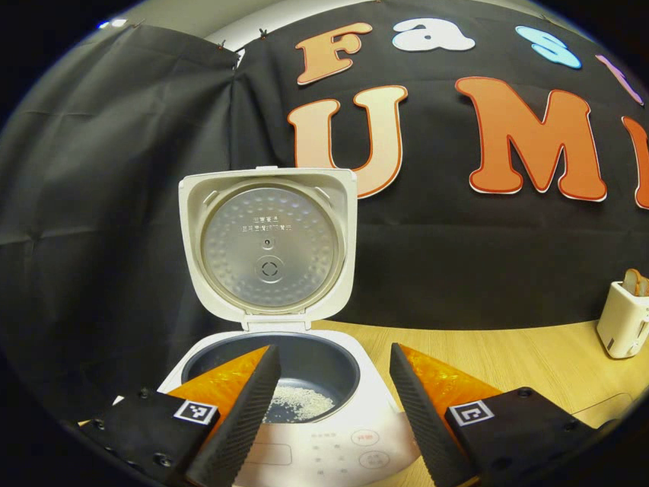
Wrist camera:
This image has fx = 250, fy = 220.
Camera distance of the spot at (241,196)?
11.7 inches
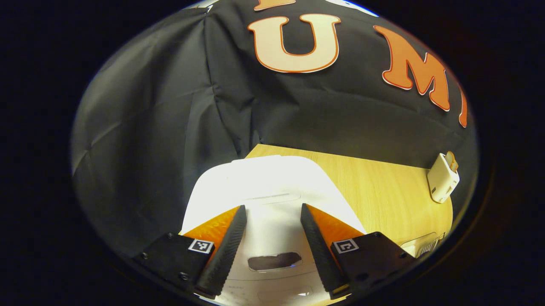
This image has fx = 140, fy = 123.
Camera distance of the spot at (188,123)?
19.1 inches
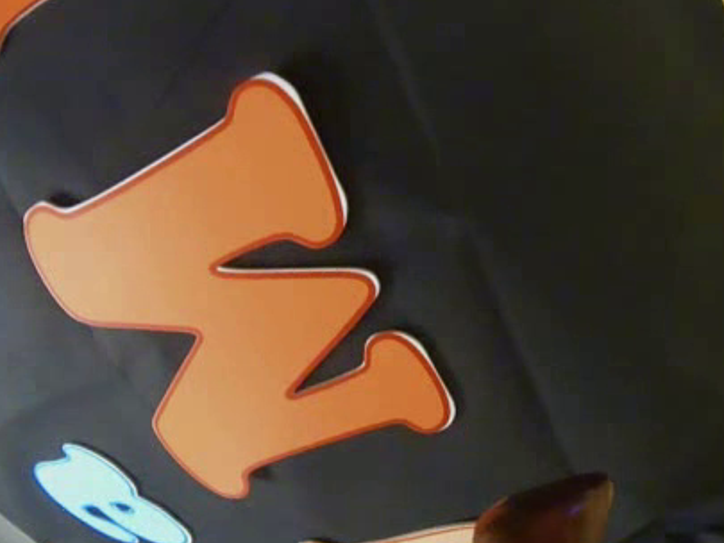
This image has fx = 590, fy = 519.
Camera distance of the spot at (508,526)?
3.6 inches
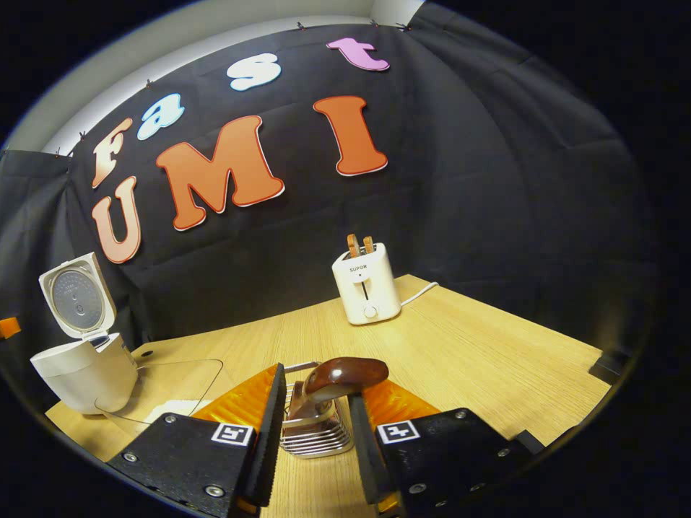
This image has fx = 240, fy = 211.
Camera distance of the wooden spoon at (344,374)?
3.8 inches
